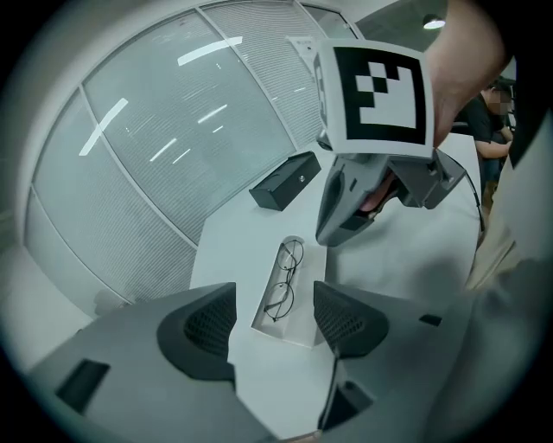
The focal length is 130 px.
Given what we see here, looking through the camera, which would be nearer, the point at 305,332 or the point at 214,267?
the point at 305,332

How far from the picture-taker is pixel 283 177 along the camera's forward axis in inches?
16.11

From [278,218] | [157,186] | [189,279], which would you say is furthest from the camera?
[189,279]

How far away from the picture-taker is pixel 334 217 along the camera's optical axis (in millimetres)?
120

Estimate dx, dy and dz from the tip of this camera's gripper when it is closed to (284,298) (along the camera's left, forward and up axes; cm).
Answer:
(-0.6, 8.6, -7.3)

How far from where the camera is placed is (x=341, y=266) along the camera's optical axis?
19.0 cm

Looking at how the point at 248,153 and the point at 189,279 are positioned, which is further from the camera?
the point at 189,279

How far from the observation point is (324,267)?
0.20 metres

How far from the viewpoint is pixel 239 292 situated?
0.836 ft

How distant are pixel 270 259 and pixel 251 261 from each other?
0.05 meters

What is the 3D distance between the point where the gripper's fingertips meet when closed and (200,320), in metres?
0.08

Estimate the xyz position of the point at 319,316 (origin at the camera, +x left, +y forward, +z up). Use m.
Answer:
(-0.033, 0.086, -0.074)

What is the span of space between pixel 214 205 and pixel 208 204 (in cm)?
4.4

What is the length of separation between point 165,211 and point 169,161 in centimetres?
35.0

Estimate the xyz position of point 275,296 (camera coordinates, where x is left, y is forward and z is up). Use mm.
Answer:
(1, 206, -130)

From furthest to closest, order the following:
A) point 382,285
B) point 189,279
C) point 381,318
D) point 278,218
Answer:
point 189,279 → point 278,218 → point 382,285 → point 381,318

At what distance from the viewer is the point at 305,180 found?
44.0 cm

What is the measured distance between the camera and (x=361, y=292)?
0.206ft

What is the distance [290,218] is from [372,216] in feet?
0.86

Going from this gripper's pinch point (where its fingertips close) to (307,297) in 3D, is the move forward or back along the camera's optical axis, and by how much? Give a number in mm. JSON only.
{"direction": "forward", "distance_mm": 72}

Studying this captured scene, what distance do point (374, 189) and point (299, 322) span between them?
190 millimetres

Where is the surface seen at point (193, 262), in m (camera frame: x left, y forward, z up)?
(0.703, 0.978, -0.358)

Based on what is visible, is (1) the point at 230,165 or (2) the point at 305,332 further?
(1) the point at 230,165

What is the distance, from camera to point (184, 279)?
991mm

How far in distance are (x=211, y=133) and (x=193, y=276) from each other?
0.87 meters

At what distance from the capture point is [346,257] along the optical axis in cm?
19.6

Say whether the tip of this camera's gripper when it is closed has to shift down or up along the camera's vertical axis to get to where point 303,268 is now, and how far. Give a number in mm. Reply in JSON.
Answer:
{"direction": "down", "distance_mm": 33}
